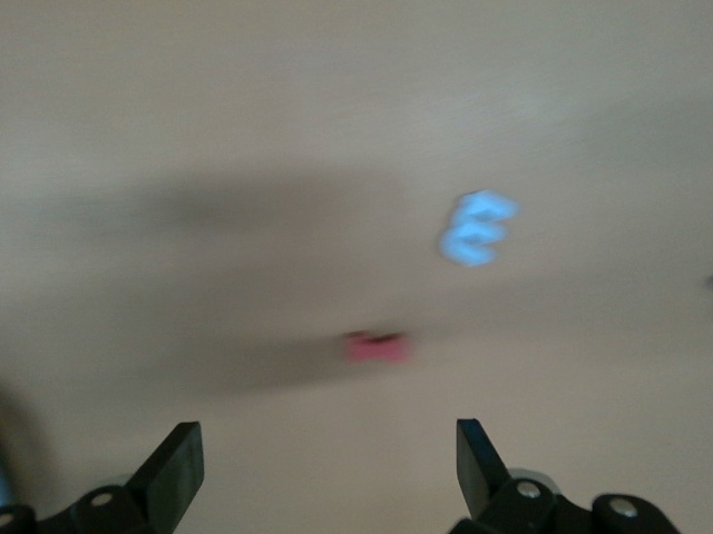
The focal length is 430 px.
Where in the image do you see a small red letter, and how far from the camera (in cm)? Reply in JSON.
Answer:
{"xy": [378, 346], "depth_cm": 24.8}

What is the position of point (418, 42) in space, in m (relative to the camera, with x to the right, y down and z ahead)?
(0.030, -0.114, 0.217)

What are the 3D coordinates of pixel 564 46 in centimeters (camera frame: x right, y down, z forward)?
(10.5, -11.4, 21.9)

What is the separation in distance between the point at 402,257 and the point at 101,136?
171 mm

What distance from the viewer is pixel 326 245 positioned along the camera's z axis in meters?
0.237

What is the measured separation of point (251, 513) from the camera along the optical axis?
0.273 meters

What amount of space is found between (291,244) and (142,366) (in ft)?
0.375

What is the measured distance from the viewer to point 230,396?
25.5cm

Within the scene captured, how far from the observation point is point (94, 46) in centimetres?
21.3

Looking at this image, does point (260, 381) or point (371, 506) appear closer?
point (260, 381)

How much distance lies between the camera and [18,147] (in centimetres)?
22.2

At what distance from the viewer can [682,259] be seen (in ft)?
0.807

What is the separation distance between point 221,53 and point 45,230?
0.441 ft

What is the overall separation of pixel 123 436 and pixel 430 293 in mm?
204

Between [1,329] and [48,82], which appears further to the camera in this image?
[1,329]

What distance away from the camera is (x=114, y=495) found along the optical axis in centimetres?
10.4

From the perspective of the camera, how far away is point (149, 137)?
223mm
